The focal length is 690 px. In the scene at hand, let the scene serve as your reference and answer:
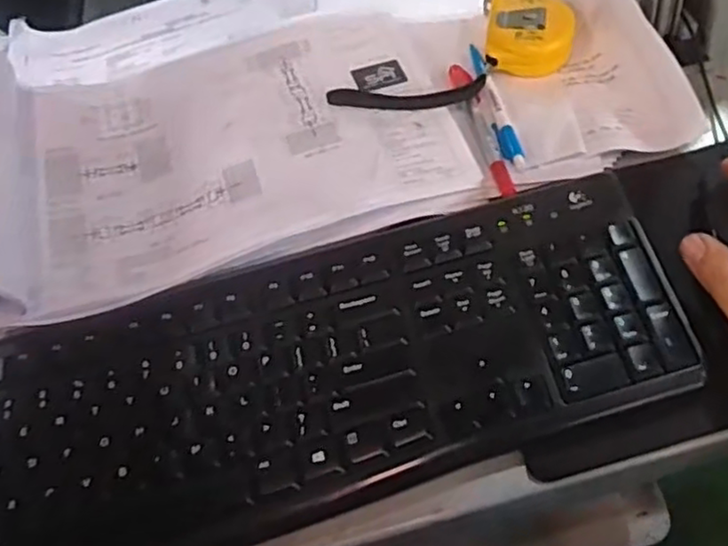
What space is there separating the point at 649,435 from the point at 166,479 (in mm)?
255

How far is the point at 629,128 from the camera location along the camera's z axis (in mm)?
444

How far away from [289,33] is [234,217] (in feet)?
0.596

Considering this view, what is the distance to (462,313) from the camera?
390 mm

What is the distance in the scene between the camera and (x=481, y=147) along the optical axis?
450 mm

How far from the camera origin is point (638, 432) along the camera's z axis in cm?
36.1

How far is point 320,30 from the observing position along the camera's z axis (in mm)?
544

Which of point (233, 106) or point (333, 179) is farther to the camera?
point (233, 106)

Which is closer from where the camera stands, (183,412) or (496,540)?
(183,412)

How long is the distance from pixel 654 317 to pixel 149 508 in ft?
0.927

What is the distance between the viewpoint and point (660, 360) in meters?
0.354

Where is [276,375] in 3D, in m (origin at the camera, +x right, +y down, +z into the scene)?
(-0.046, 0.056, 0.394)

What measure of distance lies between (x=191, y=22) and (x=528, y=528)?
1.001 metres

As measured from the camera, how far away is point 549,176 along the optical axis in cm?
43.1

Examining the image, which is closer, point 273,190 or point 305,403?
point 305,403

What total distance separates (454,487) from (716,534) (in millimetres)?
1128

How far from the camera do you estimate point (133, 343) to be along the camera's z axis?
0.423 metres

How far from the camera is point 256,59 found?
526 millimetres

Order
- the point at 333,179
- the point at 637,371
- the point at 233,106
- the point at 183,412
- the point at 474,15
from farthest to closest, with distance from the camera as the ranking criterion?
the point at 474,15 → the point at 233,106 → the point at 333,179 → the point at 183,412 → the point at 637,371

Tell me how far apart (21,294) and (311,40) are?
0.267 m

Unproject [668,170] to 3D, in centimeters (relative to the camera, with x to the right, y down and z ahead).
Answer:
(19.7, -6.6, 42.6)

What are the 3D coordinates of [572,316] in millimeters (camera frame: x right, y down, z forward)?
(115, 24, 374)

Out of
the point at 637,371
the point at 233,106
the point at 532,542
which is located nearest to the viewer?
the point at 637,371
